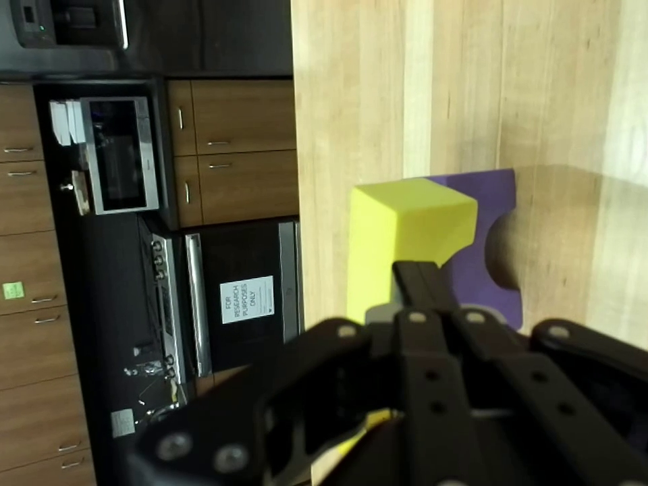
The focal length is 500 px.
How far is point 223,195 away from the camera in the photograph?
2482 millimetres

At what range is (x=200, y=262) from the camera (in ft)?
7.98

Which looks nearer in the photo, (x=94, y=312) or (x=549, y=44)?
(x=549, y=44)

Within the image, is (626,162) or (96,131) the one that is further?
(96,131)

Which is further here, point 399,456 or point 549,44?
point 549,44

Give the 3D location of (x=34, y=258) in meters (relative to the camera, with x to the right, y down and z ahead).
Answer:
(-1.432, 0.075, 2.471)

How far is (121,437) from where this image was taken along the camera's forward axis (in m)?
3.02

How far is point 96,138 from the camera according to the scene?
7.980ft

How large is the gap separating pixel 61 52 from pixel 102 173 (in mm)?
641

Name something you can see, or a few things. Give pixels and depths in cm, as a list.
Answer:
- yellow block (376,237): 19.3 cm
- purple block (473,271): 21.8 cm

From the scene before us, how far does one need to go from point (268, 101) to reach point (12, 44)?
107.2cm

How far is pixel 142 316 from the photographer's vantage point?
2910 millimetres

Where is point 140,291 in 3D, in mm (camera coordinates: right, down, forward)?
(-1059, 278, 2866)

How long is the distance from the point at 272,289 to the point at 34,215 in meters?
1.22

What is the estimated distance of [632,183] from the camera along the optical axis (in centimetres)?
17.6

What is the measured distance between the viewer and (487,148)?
0.787 feet

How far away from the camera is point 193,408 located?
0.304ft

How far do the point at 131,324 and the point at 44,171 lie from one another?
3.217 feet
